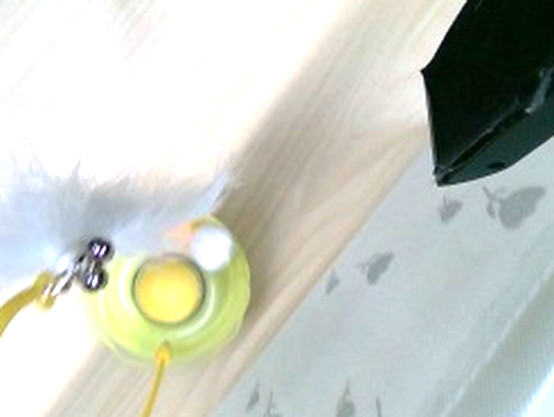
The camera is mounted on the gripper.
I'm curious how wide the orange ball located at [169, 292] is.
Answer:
0.036 metres
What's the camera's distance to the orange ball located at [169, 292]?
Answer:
0.250 metres
